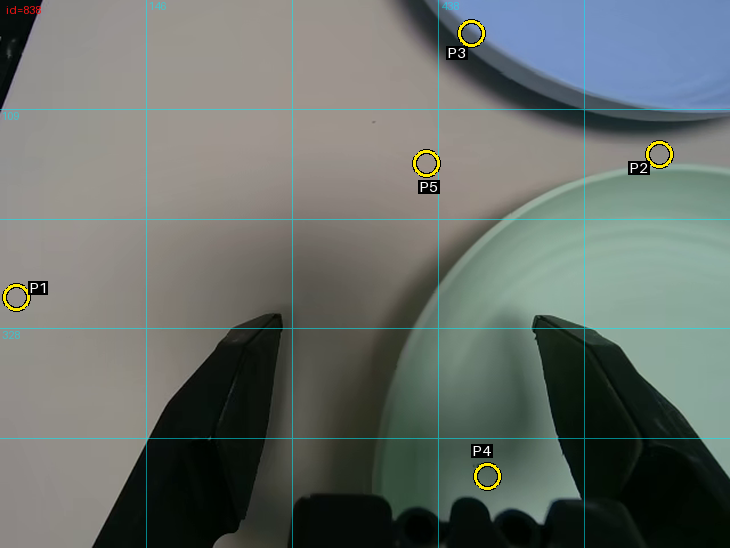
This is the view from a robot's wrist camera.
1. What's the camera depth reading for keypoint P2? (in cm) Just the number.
16.4
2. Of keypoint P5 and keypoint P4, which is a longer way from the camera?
keypoint P5
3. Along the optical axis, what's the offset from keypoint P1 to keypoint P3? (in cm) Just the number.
2.1
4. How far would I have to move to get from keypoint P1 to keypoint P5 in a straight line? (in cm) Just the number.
13.7
